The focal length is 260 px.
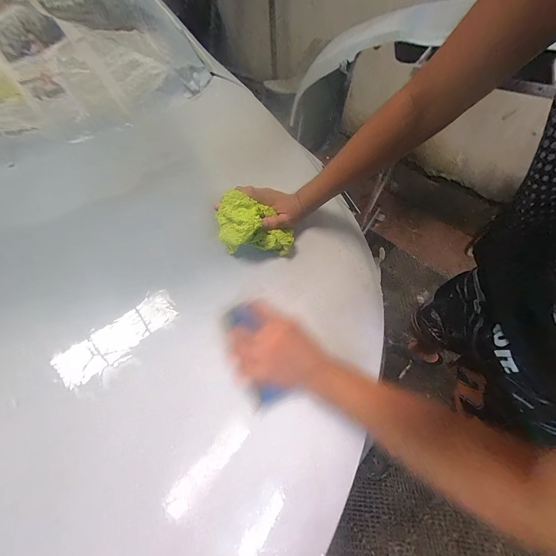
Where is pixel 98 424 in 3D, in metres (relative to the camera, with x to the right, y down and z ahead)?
(-0.656, 0.535, 0.945)

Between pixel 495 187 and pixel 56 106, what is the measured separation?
220.8 cm

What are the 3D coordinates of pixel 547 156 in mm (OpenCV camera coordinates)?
(208, -94, 200)

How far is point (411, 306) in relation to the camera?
1.35 meters

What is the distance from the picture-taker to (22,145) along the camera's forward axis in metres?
0.50

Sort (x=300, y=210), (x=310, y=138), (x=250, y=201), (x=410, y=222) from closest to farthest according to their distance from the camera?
(x=250, y=201)
(x=300, y=210)
(x=310, y=138)
(x=410, y=222)

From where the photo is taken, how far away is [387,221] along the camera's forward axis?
1.73m

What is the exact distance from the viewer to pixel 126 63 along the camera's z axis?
0.57 m

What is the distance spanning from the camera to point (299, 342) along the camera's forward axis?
1.207 ft

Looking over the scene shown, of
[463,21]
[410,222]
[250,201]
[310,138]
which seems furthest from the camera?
[410,222]

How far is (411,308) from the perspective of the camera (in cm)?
133.6

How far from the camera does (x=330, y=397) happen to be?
0.34m

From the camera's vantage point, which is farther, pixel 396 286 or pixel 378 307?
pixel 396 286

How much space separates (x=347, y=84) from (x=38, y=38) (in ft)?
3.73

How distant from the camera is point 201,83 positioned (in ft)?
2.24

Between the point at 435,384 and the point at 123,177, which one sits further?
the point at 435,384

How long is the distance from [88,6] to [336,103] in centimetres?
100.2

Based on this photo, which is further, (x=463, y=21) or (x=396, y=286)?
(x=396, y=286)

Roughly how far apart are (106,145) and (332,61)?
2.275 feet

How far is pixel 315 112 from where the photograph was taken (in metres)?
1.15

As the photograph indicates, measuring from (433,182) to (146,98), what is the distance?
5.877ft

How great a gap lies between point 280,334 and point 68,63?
27.05 inches

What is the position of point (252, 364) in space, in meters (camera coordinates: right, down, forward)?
(-0.034, 0.116, 0.348)
